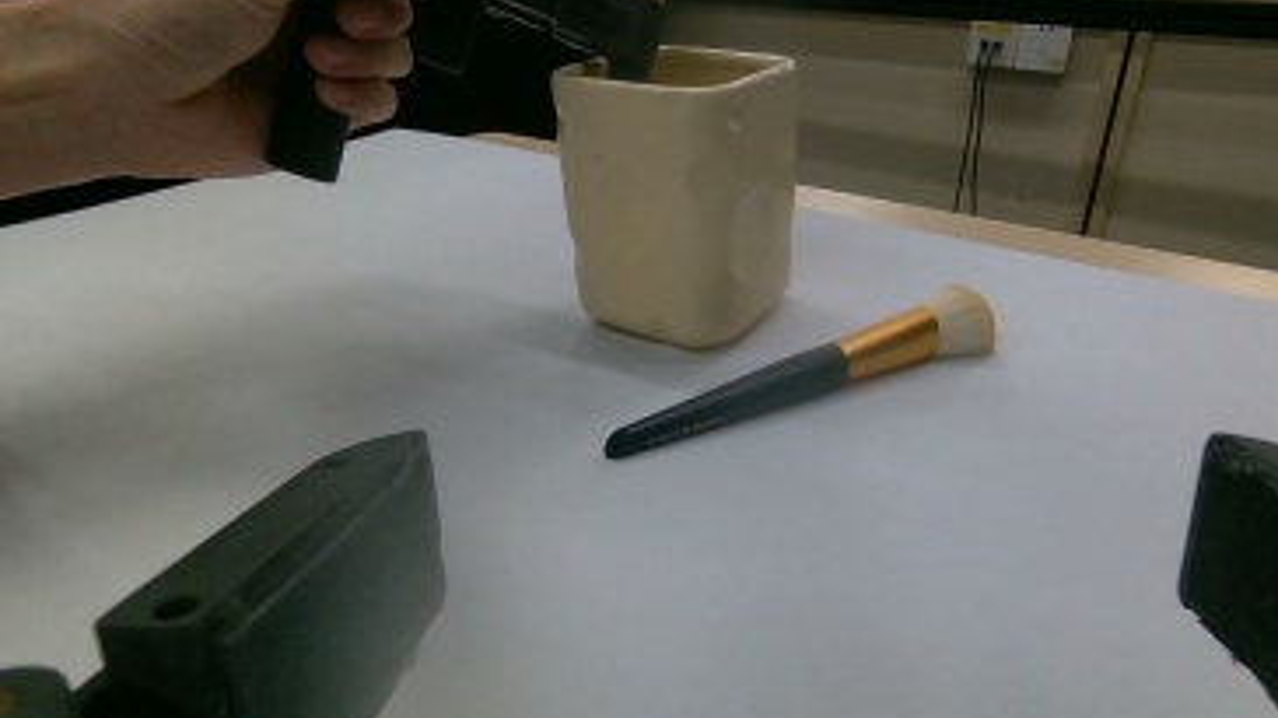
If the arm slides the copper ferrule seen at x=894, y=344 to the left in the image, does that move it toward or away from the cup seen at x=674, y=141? toward
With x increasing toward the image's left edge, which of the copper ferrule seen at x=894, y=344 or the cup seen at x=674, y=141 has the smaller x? the copper ferrule
